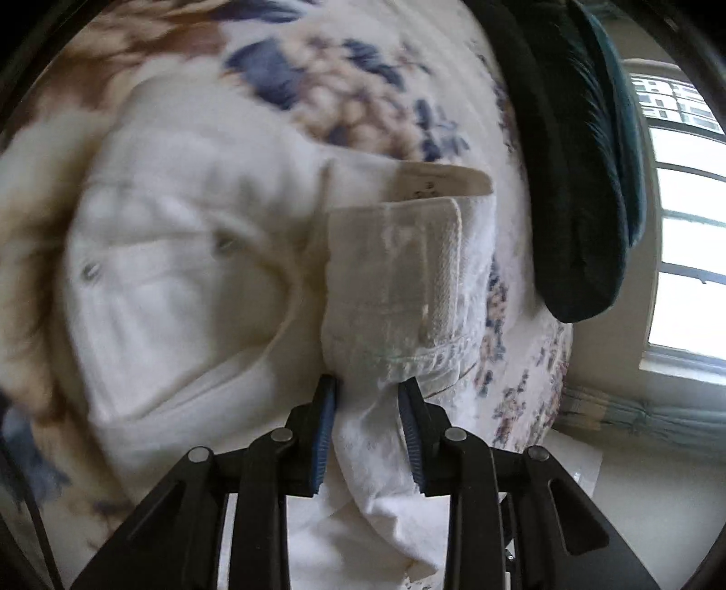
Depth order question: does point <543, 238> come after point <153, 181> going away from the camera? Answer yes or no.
yes
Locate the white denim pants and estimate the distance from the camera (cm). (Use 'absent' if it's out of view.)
<182, 309>, 10 cm
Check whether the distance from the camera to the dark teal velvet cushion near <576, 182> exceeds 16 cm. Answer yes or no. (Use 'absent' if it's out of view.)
yes
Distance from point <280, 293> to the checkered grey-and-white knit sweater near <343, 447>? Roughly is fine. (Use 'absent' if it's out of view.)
absent
